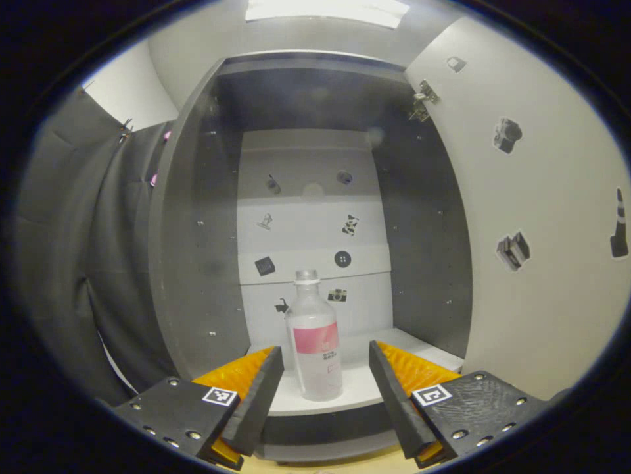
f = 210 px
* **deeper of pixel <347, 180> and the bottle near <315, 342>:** Pixel <347, 180>.
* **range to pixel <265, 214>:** 50.6 cm.
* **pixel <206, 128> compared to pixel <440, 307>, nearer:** Pixel <206, 128>.
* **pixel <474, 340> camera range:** 19.8 cm.
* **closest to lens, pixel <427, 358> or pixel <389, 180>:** Pixel <427, 358>.
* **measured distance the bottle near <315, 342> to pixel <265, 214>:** 37.8 cm.
